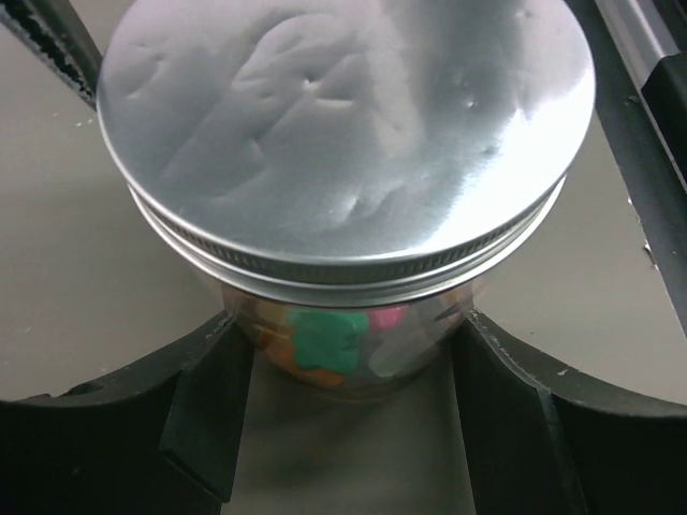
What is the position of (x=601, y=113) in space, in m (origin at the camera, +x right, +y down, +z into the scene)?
(0.128, -0.073, 0.210)

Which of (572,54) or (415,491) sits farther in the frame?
(415,491)

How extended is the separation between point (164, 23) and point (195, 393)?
0.233 feet

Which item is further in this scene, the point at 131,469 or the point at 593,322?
the point at 593,322

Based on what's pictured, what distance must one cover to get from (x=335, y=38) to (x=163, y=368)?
0.072 meters

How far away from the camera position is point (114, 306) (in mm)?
158

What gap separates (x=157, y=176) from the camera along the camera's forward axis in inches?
2.37

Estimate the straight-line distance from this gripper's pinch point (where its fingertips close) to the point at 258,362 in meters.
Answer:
0.037

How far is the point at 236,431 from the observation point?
0.116 metres

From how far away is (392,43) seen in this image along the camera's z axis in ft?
0.231

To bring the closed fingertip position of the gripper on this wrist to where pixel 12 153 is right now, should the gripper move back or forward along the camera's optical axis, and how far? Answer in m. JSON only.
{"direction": "forward", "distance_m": 0.040}

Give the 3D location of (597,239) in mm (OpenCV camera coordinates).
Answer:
(97, -7, 163)

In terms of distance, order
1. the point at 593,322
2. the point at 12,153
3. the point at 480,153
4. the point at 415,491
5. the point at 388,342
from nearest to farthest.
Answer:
the point at 480,153 → the point at 388,342 → the point at 415,491 → the point at 593,322 → the point at 12,153

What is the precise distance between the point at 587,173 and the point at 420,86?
0.142 metres

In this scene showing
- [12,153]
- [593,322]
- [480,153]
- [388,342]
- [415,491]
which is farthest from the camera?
[12,153]

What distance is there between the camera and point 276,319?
79 millimetres

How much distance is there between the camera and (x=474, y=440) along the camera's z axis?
0.358 ft

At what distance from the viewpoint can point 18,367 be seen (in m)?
0.149

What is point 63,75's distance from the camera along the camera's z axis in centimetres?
6.8

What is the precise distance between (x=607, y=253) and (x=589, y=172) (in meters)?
0.038

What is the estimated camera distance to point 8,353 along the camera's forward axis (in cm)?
15.2

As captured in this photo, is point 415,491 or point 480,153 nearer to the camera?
point 480,153

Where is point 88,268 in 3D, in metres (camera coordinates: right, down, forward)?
(-0.103, 0.004, 0.165)

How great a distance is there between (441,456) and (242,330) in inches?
2.95

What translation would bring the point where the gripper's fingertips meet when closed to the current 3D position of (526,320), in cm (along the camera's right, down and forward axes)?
(6.3, 0.3, 0.2)

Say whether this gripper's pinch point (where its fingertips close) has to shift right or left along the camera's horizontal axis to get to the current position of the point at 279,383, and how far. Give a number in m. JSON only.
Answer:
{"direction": "left", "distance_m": 0.025}

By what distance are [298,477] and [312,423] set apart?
1.7 cm
